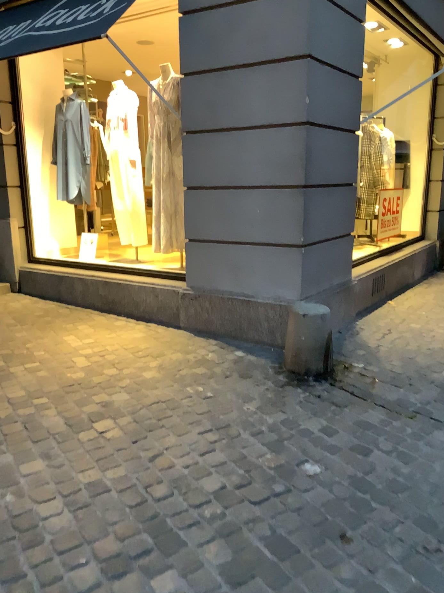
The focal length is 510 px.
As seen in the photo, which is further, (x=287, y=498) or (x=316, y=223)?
(x=316, y=223)

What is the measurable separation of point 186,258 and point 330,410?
5.91 feet

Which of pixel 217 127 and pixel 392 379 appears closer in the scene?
pixel 392 379

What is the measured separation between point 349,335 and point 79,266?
2.63 m

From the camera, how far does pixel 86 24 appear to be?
374 cm

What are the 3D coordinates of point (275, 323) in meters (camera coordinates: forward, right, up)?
(3.75, 0.39, -0.20)

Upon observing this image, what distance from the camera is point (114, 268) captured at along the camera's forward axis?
15.7 feet

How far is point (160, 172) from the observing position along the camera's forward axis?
4.54 metres

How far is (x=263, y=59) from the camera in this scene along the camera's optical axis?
11.2ft

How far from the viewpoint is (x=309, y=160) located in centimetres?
364

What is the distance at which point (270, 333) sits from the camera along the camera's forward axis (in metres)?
3.78

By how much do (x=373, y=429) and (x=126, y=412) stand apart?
51.7 inches

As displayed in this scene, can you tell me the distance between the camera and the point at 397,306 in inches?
197

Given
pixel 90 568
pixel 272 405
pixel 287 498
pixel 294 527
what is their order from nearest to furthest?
pixel 90 568, pixel 294 527, pixel 287 498, pixel 272 405

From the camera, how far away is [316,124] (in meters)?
3.68

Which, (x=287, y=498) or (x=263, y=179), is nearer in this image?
(x=287, y=498)

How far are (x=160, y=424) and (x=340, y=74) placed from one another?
287 centimetres

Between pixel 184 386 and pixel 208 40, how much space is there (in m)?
2.42

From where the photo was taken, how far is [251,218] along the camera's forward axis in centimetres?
372

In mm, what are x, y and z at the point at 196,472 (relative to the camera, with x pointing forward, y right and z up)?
(2269, -114, -779)

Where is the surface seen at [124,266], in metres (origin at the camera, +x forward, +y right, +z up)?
(4.77, -0.91, 0.28)

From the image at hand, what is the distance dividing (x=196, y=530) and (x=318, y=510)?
1.62ft

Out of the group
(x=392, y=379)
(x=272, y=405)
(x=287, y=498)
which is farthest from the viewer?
(x=392, y=379)
